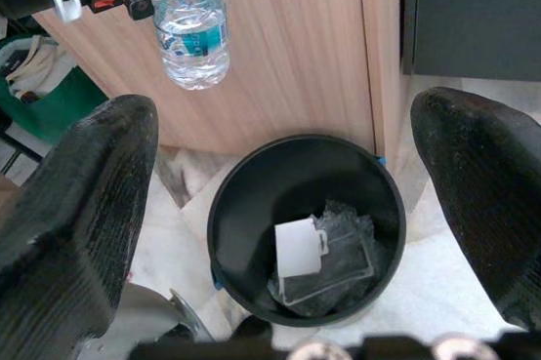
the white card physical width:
7.5 centimetres.
